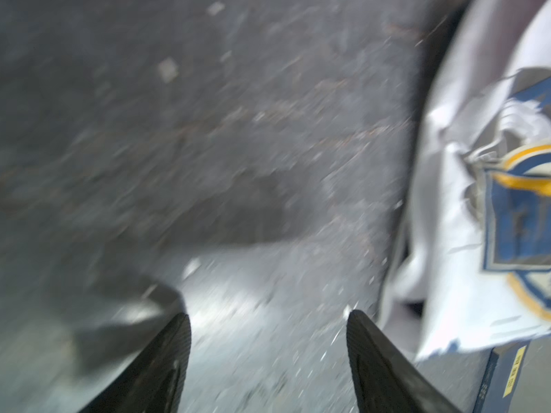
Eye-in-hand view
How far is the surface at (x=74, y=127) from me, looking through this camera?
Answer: 6.4 cm
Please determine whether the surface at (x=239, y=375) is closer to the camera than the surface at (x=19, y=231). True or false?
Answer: false
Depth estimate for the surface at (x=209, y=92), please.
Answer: 8.1 cm
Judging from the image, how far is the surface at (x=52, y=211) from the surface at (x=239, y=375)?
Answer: 10.1 cm
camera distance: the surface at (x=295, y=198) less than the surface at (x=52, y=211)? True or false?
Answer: false
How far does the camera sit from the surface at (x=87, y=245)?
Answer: 7.2 cm
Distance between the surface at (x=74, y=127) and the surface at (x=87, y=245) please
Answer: 3.4 cm
